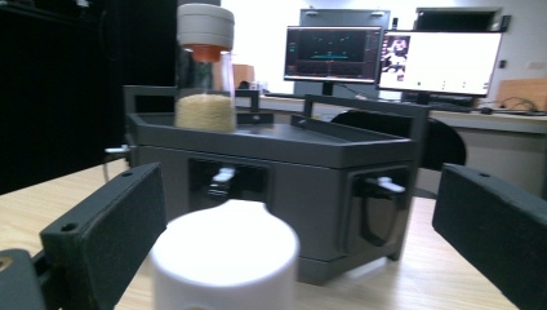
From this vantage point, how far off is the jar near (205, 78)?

Around 29.0 centimeters

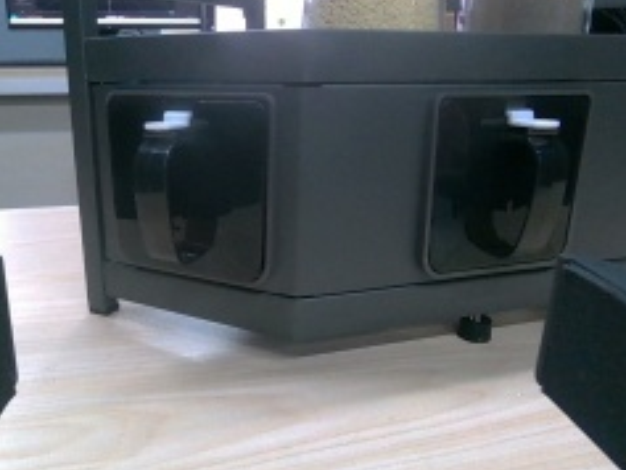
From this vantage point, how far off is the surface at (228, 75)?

Around 19.3 centimeters

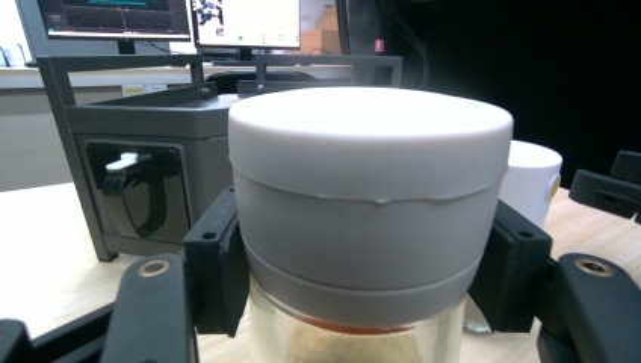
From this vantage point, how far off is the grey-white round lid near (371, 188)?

Around 5.4 centimeters

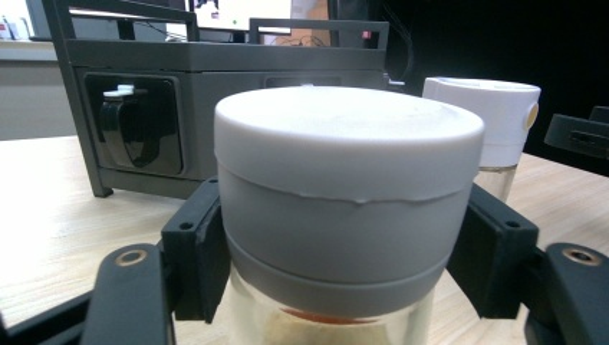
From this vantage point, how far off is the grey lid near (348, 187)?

Around 5.4 centimeters

